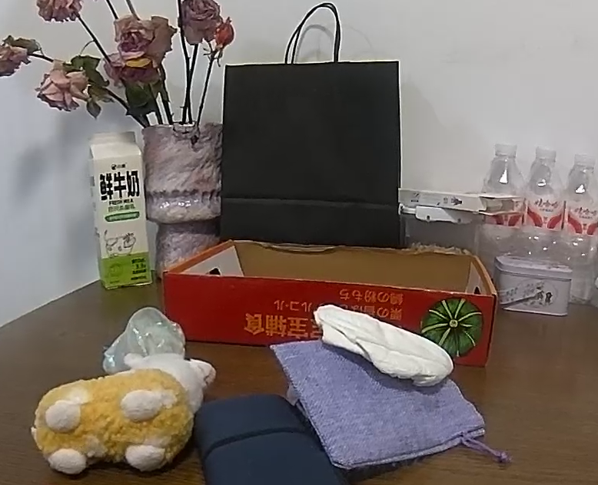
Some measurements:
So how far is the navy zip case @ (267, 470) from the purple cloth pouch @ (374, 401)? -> Roughly 9.6 centimeters in a straight line.
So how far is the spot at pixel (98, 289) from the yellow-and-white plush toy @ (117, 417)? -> Roughly 53.9 centimeters in a straight line.
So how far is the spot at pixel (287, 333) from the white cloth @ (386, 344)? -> Roughly 18.3 centimeters in a straight line.
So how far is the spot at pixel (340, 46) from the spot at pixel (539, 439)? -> Roughly 68.2 centimeters in a straight line.
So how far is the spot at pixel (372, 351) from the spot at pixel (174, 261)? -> Roughly 54.5 centimeters in a straight line.
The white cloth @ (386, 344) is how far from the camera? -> Somewhere near 38.5 centimeters.
